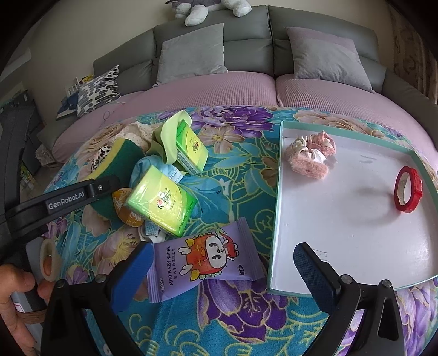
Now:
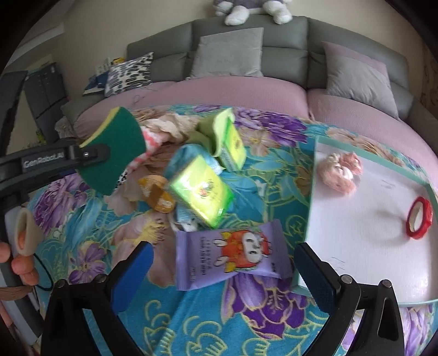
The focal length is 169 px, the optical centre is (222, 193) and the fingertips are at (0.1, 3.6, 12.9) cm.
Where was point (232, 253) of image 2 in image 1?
[196, 260]
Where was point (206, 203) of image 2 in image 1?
[165, 213]
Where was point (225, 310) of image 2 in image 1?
[200, 317]
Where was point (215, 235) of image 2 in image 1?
[179, 244]
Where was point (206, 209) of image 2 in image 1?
[167, 218]
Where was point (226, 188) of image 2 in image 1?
[185, 193]
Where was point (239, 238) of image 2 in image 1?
[203, 244]
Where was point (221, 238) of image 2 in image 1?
[186, 245]
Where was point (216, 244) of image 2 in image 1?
[181, 253]
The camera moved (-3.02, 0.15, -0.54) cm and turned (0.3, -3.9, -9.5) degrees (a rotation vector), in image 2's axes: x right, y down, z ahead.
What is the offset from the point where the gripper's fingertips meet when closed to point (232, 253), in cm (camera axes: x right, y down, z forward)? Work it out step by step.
Same point in image 1: (196, 260)
Lens distortion: too large to triangulate
Estimated depth: about 13.7 cm
Right of the camera: about 0.9 cm
Down from the camera: about 5.1 cm
From the fingertips = (right, down, depth) - fingertips = (0.9, 5.1, 13.7) - (0.1, 3.6, 12.9) = (0.8, 1.5, 0.8) cm
Would closing now pinch that exact spot? maybe
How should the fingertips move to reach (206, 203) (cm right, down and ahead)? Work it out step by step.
Same point in image 1: (165, 213)
Lens distortion: too large to triangulate
Estimated depth: about 16.0 cm
Right of the camera = (x - centre x) * depth / focal length = (206 - 222) * 16.0 / 169 = -1.5 cm
Down from the camera = (y - centre y) * depth / focal length = (203 - 193) * 16.0 / 169 = 0.9 cm
From the fingertips = (right, down, depth) - fingertips = (-1.5, 0.9, 16.0) - (0.1, 3.6, 12.9) = (-1.6, -2.7, 3.1) cm
Would closing now pinch that exact spot? no
